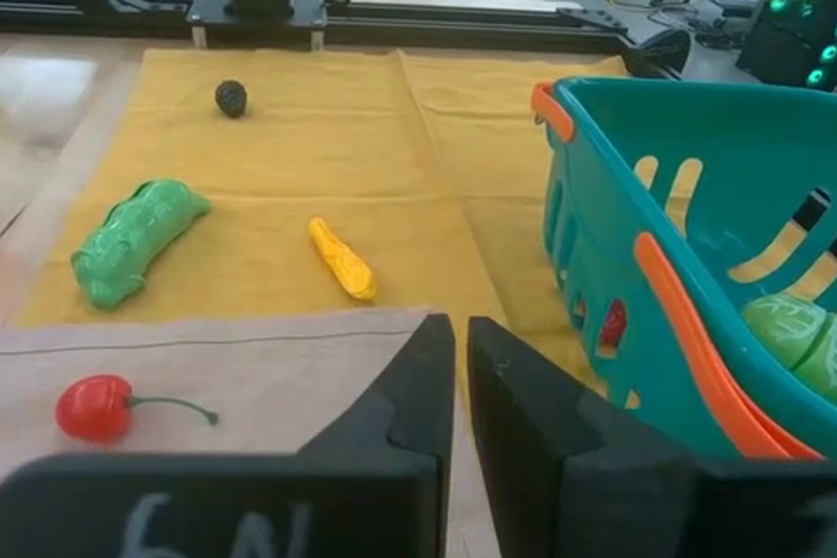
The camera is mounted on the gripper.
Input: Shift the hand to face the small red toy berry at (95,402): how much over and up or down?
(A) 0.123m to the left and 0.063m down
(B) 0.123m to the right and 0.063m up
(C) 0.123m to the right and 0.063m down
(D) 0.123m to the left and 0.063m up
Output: (A) 0.123m to the left and 0.063m down
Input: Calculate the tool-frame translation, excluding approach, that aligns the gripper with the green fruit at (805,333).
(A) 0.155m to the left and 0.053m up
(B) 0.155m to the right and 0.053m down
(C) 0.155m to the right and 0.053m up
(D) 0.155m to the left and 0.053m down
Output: (B) 0.155m to the right and 0.053m down
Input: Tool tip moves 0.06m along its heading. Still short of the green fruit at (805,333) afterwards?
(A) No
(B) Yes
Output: (B) Yes
